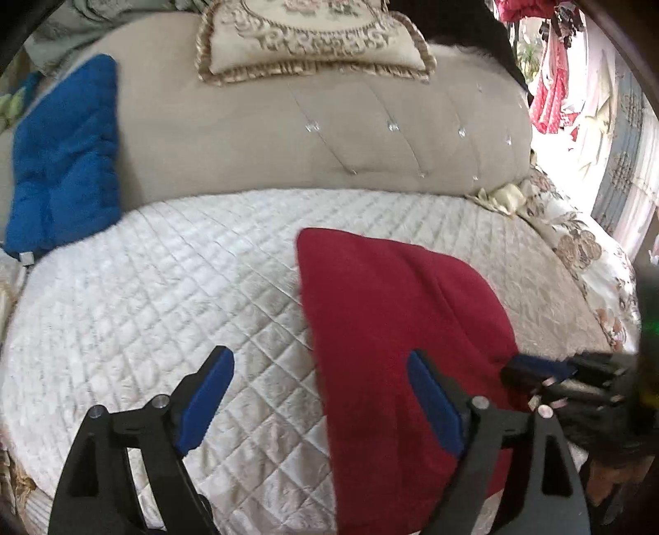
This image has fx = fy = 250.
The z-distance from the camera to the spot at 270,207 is 0.422 meters.
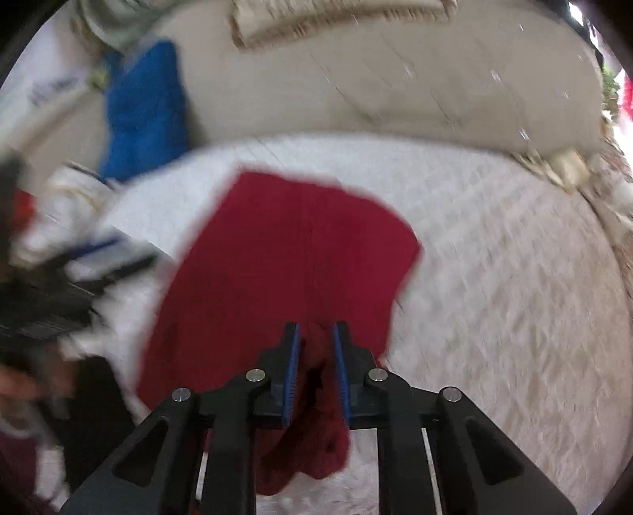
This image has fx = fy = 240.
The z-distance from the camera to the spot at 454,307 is 0.182 meters.
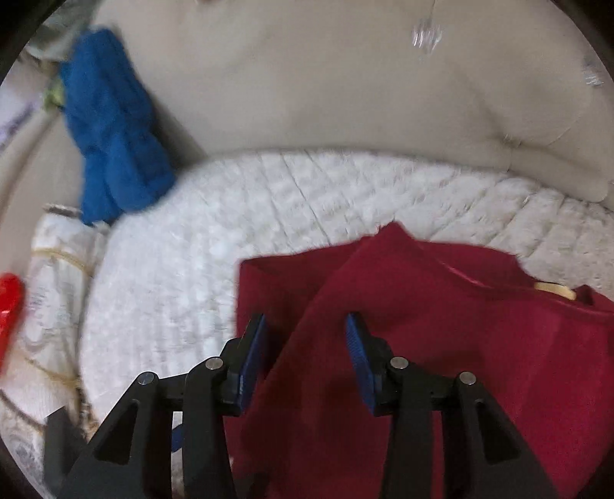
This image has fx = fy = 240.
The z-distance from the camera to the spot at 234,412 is 0.062 meters.
